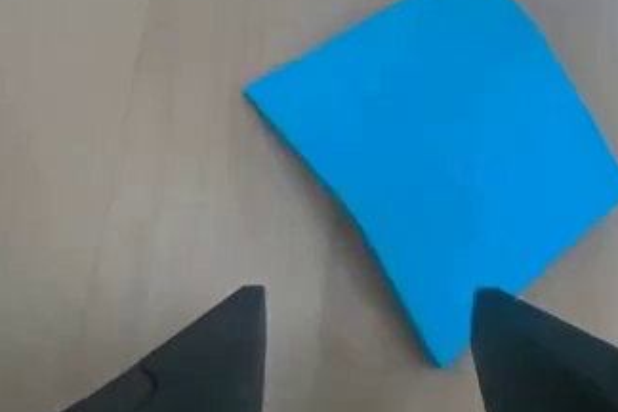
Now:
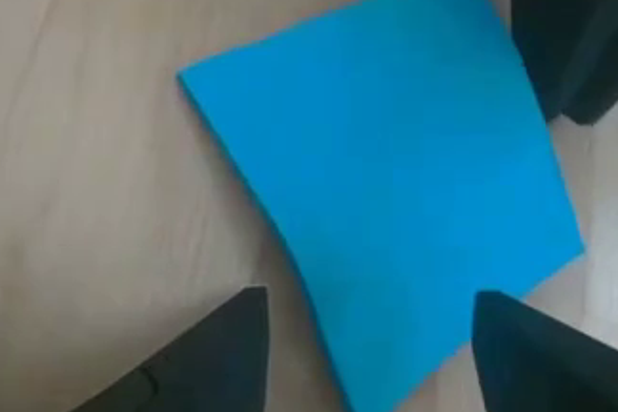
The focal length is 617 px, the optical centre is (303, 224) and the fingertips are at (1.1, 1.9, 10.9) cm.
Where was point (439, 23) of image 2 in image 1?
[460, 16]
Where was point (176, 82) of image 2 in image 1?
[243, 98]
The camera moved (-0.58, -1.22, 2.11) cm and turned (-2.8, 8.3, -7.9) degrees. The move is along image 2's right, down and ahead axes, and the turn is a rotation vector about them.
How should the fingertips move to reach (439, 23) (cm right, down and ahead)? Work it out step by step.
Same point in image 1: (460, 16)
Lens distortion: small
Corrected for the turn = (460, 16) rotated by (2.8, -8.3, 7.9) degrees = (398, 6)
Parallax in x = 398 − 439 = -41 px
Pixels from centre = 398 − 303 = 95 px
Depth = (focal length × move right − pixels from centre × move ahead) / parallax = (617 × (-0.58) − 95 × 2.11) / (-41) = (-357.86 − 200.45) / (-41) = -558.31 / (-41) = 13.6 cm
Right of the camera = (x − centre x) × depth / focal length = (439 − 303) × 13.6 / 617 = 3.0 cm
Down from the camera = (y − centre y) × depth / focal length = (23 − 224) × 13.6 / 617 = -4.4 cm
Offset = (right, down, depth) − fingertips = (3.0, -4.4, 13.6) − (1.1, 1.9, 10.9) = (1.9, -6.3, 2.7) cm
Between the fingers? no
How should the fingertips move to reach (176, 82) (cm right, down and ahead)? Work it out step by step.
Same point in image 1: (243, 98)
Lens distortion: small
Corrected for the turn = (243, 98) rotated by (2.8, -8.3, 7.9) degrees = (171, 49)
Parallax in y = 49 − 82 = -33 px
Pixels from centre = 49 − 224 = -175 px
Depth = (focal length × move down − pixels from centre × move ahead) / parallax = (617 × (-1.22) − (-175) × 2.11) / (-33) = (-752.74 − (-369.25)) / (-33) = -383.49 / (-33) = 11.6 cm
Right of the camera = (x − centre x) × depth / focal length = (176 − 303) × 11.6 / 617 = -2.4 cm
Down from the camera = (y − centre y) × depth / focal length = (82 − 224) × 11.6 / 617 = -2.7 cm
Offset = (right, down, depth) − fingertips = (-2.4, -2.7, 11.6) − (1.1, 1.9, 10.9) = (-3.5, -4.6, 0.7) cm
Between the fingers? no
